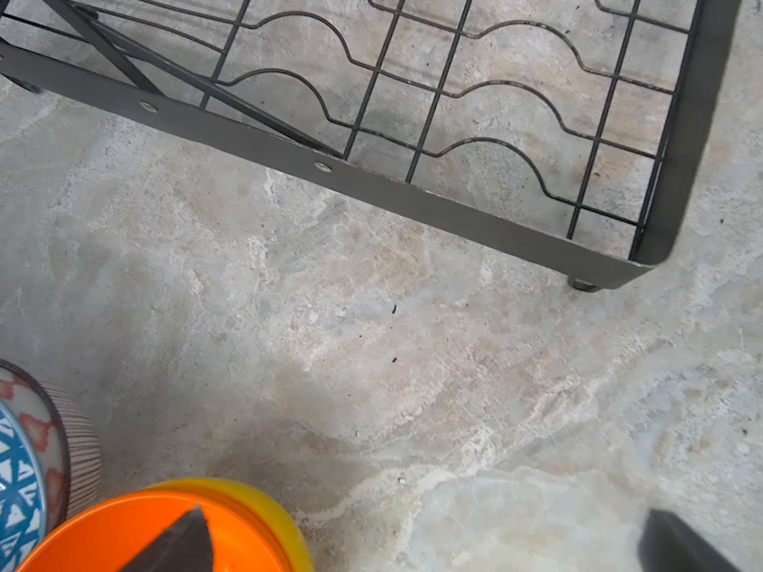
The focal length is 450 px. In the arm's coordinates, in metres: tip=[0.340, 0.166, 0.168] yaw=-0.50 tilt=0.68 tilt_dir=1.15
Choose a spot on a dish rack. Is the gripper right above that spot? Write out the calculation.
Dish rack: pixel (455, 45)
Going straight down, the gripper lands at: (440, 439)
Offset right in the image ≈ 0.011 m
Offset up in the image ≈ 0.207 m
Image right, in the arm's axes = (cos(yaw), sin(yaw)) = (cos(-0.50), sin(-0.50)) = (0.878, -0.479)
Image up, in the arm's axes = (-sin(yaw), cos(yaw)) = (0.479, 0.878)
Move = offset right * image right + offset up * image up = 0.011 * (0.878, -0.479) + 0.207 * (0.479, 0.878) = (0.109, 0.176) m
Target = tip + move = (0.340, 0.166) + (0.109, 0.176) = (0.449, 0.342) m
Length of the move = sqrt(0.109^2 + 0.176^2) = 0.207 m
Lined up (within 0.02 m)? 0.207 >= 0.02, so no
